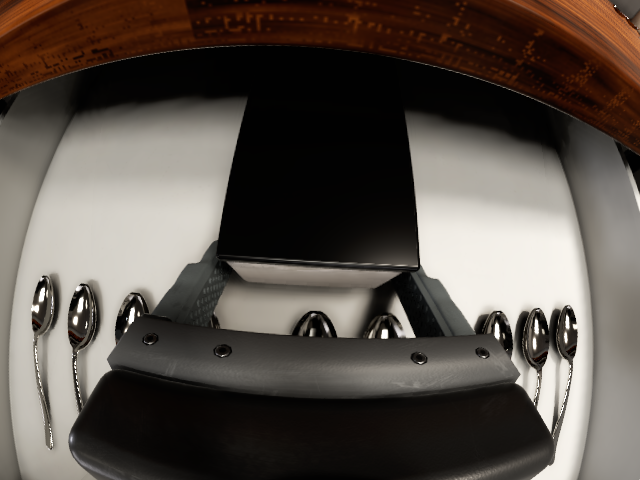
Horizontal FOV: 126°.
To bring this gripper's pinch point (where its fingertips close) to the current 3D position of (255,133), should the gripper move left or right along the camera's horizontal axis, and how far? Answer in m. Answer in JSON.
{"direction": "left", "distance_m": 0.028}

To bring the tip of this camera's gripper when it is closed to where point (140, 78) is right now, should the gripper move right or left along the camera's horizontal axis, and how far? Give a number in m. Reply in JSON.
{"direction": "left", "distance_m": 0.174}

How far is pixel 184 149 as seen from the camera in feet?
0.640

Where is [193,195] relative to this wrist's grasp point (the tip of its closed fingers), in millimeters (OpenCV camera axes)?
(-83, -43, 21)

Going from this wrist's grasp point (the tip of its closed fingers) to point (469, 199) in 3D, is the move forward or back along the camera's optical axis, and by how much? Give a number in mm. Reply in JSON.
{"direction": "forward", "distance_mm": 37}

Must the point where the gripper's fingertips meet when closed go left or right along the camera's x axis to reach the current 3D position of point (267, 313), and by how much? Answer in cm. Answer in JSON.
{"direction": "left", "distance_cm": 2.7}

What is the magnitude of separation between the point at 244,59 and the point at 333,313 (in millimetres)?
235

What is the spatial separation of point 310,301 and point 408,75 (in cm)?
22.5

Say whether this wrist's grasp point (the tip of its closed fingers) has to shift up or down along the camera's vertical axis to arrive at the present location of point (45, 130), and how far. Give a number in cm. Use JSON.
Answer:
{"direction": "up", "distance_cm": 11.2}

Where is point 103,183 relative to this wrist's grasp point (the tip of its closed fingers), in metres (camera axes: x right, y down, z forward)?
(-0.167, -0.057, 0.019)

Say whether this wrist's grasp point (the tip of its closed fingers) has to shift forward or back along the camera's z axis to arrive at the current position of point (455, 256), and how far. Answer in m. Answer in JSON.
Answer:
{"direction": "forward", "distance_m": 0.022}

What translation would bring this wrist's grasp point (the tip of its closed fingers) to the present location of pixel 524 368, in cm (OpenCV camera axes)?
(15.4, 8.2, -0.1)

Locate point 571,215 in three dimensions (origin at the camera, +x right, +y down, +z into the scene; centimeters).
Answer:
(24.5, -2.4, 20.9)

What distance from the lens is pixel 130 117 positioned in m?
0.203

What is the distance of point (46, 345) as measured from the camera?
13.9 cm

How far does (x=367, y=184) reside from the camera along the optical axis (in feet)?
0.423

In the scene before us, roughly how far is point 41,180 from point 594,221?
0.511m

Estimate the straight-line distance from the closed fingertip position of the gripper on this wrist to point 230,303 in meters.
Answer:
0.056

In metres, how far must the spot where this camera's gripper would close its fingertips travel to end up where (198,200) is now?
0.090

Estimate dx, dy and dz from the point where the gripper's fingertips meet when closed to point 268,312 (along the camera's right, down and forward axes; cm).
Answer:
(-2.7, 3.0, 0.2)
